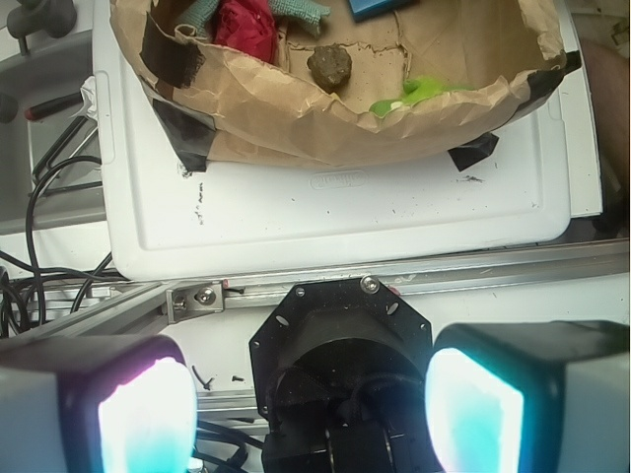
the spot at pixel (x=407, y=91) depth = 271 mm
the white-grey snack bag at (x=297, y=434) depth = White-grey snack bag not found
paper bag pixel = (x=325, y=132)
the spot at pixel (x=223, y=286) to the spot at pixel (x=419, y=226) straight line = 180 mm
